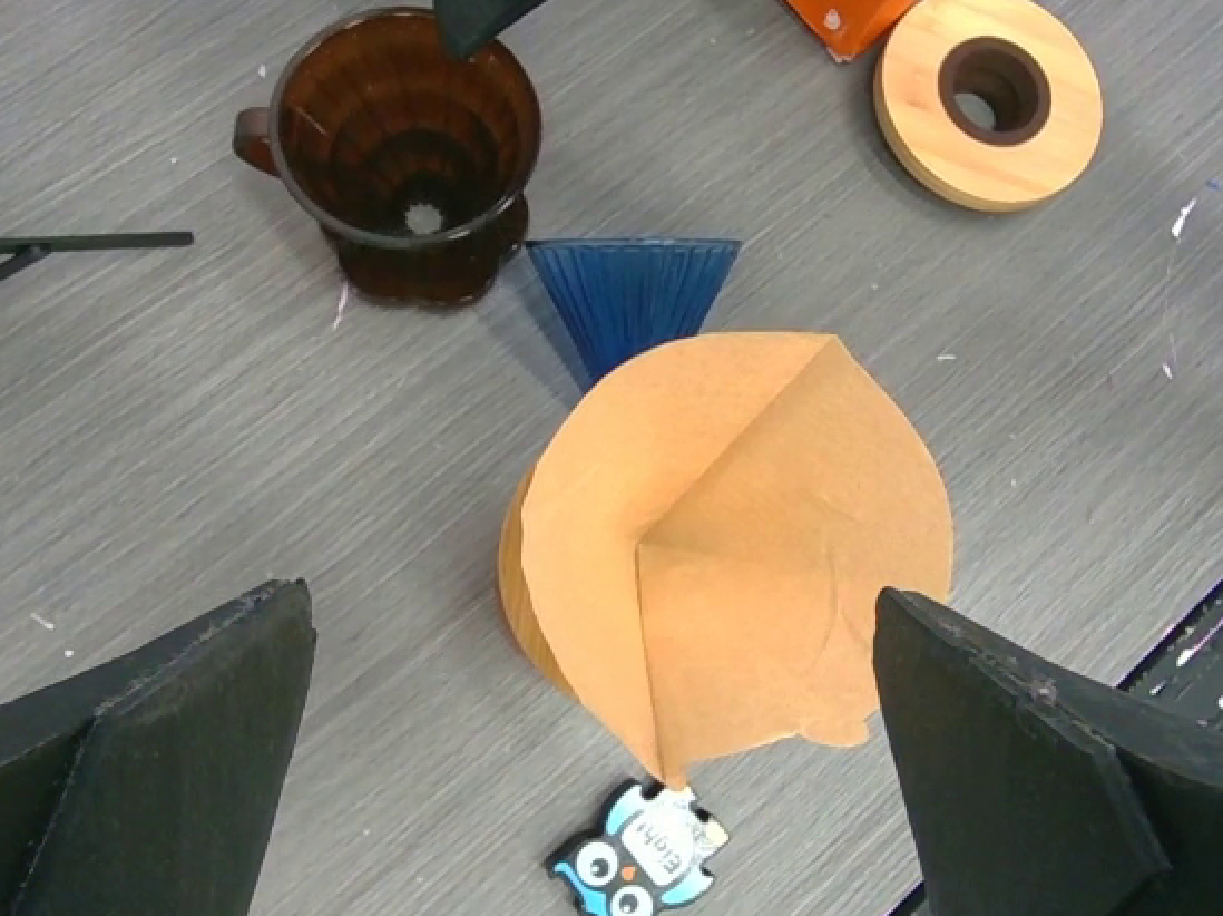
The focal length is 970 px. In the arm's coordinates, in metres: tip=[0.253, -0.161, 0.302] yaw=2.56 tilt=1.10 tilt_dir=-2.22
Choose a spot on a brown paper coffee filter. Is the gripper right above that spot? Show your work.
Brown paper coffee filter: at (734, 491)
Spot straight below the gripper: (548, 638)
Offset right in the picture ≈ 0.057 m
Offset up in the picture ≈ 0.046 m
Picture right, in the arm's axes = (cos(yaw), sin(yaw)) = (cos(2.56), sin(2.56)) = (-0.836, 0.549)
Picture up, in the arm's axes = (-sin(yaw), cos(yaw)) = (-0.549, -0.836)
Move = offset right · picture right + offset up · picture up = 0.057 · (-0.836, 0.549) + 0.046 · (-0.549, -0.836) = (-0.073, -0.007) m
New position = tip + move = (0.253, -0.161) + (-0.073, -0.007) = (0.180, -0.168) m
Length of the move = √((-0.073)² + (-0.007)²) = 0.073 m
Lined up (within 0.02 m)? 0.073 ≥ 0.02, so no
